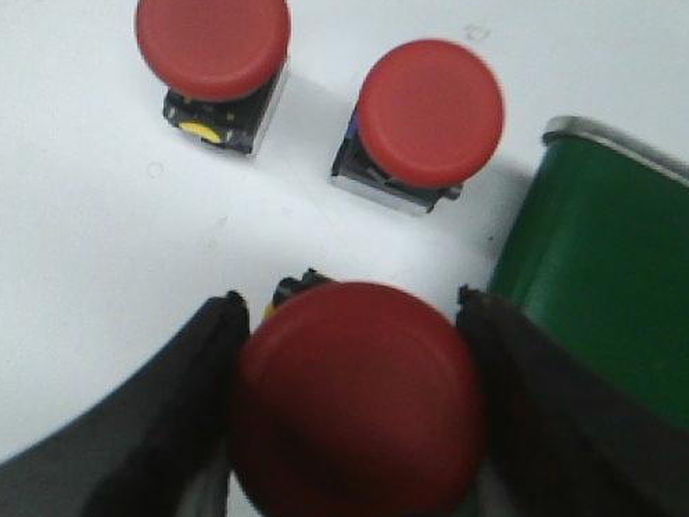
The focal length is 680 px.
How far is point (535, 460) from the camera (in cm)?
8.7
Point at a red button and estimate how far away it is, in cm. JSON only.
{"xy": [214, 14], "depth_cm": 17.1}
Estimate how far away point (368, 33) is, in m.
0.254
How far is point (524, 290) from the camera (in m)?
0.176
